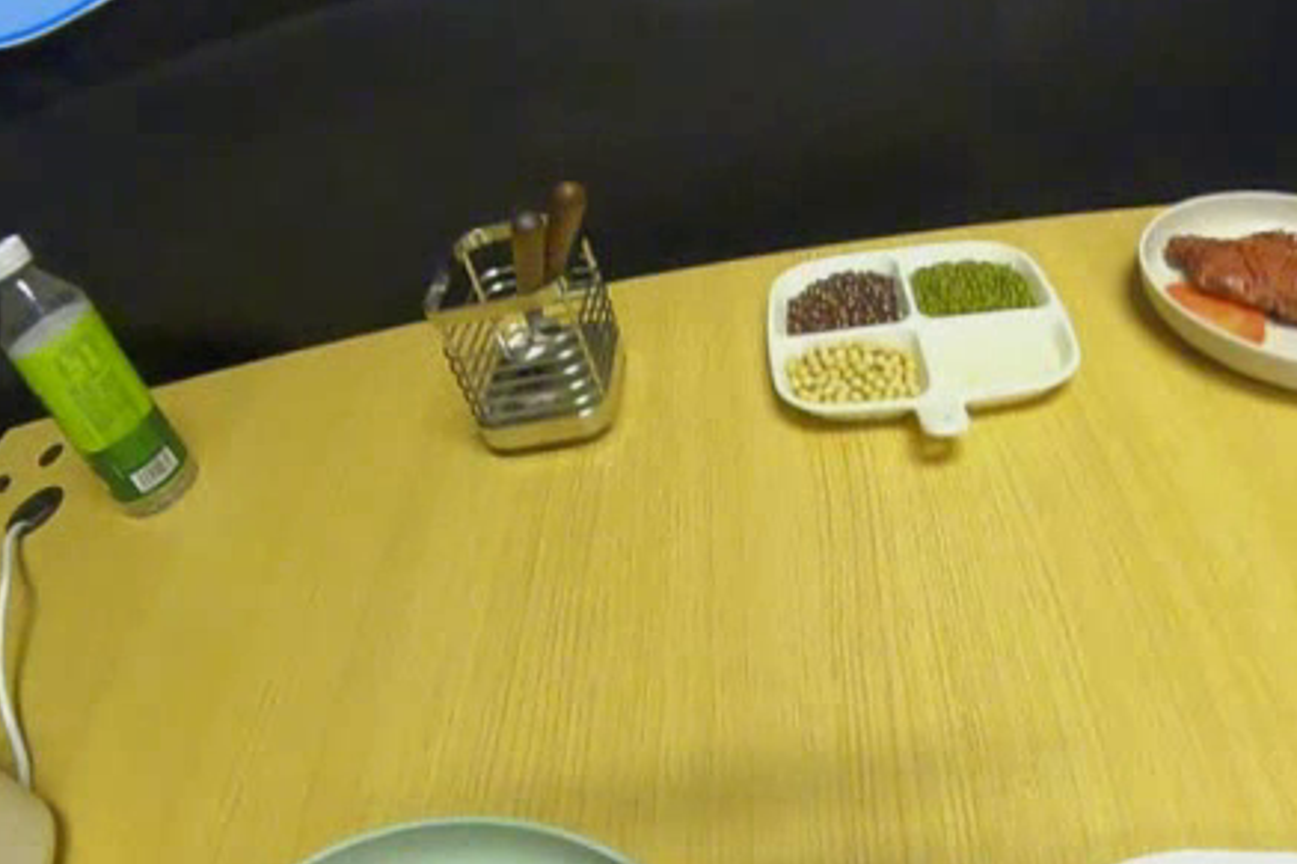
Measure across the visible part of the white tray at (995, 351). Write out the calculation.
True size: about 16.1 cm
Opposite edges: (766, 357), (1074, 327)
Size in pixels = sqrt((1074 - 766)^2 + (357 - 327)^2) = 309 px
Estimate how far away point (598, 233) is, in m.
0.66
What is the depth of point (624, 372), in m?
0.54
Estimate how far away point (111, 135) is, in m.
0.57
